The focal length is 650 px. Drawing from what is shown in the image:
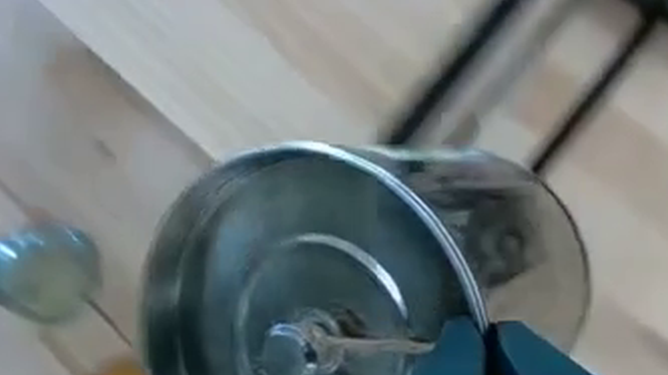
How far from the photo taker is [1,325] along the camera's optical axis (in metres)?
0.49

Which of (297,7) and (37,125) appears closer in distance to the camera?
(297,7)

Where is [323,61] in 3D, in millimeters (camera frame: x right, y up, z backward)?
(-4, 80, -429)

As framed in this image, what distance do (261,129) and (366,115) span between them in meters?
0.07

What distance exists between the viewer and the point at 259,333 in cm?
13.4

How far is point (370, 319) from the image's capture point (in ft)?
0.40

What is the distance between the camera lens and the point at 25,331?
477 millimetres

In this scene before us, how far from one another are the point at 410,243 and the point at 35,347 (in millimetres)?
424

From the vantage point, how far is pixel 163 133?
46.5 cm

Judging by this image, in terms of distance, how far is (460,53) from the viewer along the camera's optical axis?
0.743 ft

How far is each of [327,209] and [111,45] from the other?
0.41 meters

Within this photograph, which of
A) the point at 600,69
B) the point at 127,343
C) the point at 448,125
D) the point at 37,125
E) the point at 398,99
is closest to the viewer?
the point at 448,125

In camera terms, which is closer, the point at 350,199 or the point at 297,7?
the point at 350,199

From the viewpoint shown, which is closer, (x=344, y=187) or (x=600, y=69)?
(x=344, y=187)

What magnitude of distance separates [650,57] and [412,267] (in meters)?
0.30

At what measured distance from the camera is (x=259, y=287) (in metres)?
0.14

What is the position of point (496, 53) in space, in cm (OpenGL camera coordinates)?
(5.6, 4.6, -22.3)

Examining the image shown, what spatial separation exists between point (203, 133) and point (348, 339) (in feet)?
1.14

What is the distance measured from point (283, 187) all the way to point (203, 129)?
0.33m

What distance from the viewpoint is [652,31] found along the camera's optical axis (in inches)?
13.93

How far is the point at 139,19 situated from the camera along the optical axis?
1.608 feet

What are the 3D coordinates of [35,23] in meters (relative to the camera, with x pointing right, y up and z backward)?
(-0.214, 0.118, -0.525)

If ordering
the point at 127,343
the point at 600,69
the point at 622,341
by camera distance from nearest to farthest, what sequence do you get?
the point at 622,341 < the point at 600,69 < the point at 127,343
